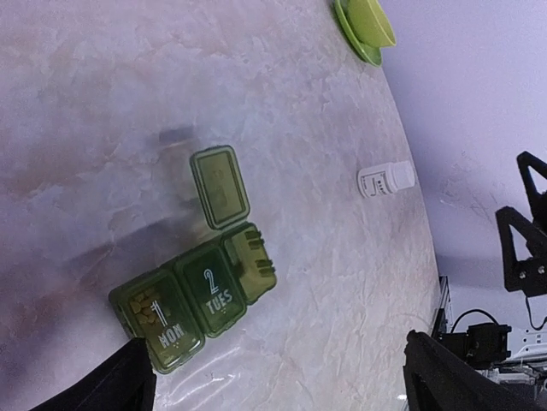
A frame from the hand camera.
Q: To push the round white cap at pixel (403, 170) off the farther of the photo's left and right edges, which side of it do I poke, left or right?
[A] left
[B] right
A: [B] right
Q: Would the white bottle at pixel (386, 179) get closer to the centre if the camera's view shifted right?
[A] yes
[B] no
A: [A] yes
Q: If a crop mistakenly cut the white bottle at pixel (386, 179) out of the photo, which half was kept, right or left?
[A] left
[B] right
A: [A] left
